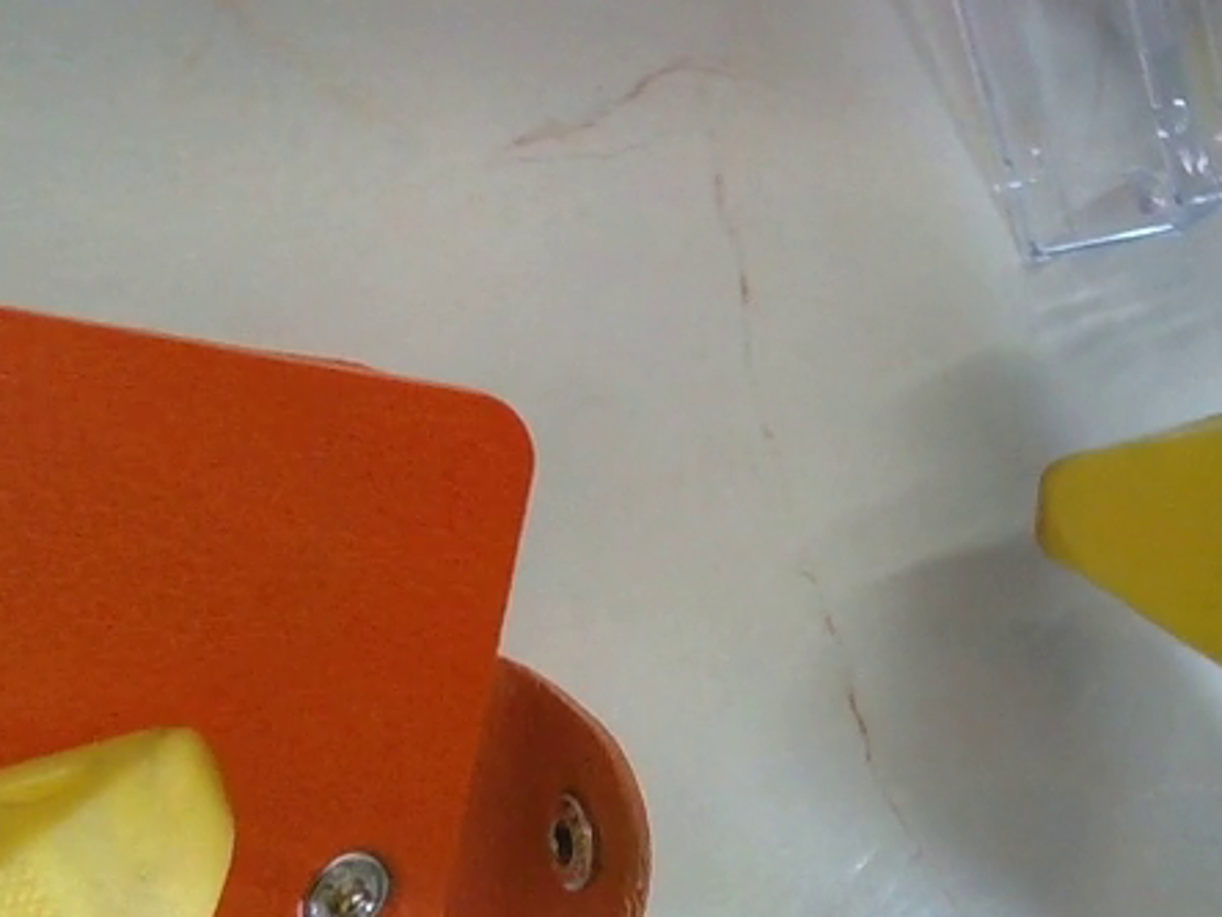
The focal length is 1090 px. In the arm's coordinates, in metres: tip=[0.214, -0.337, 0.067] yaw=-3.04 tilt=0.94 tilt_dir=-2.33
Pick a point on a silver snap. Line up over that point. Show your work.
Silver snap: pixel (353, 890)
Going straight down, the gripper lands at: (483, 718)
Offset right in the image: about -0.020 m
Offset up in the image: about -0.012 m
Image right, in the arm's axes = (cos(yaw), sin(yaw)) = (cos(-3.04), sin(-3.04)) = (-0.995, -0.101)
Image up, in the arm's axes = (-sin(yaw), cos(yaw)) = (0.101, -0.995)
Move = offset right * image right + offset up * image up = -0.020 * (-0.995, -0.101) + (-0.012) * (0.101, -0.995) = (0.019, 0.014) m
New position = tip + move = (0.214, -0.337) + (0.019, 0.014) = (0.233, -0.323) m
Distance to move = sqrt(0.019^2 + 0.014^2) = 0.024 m
Lined up before the move (within 0.02 m)? 0.024 >= 0.02, so no
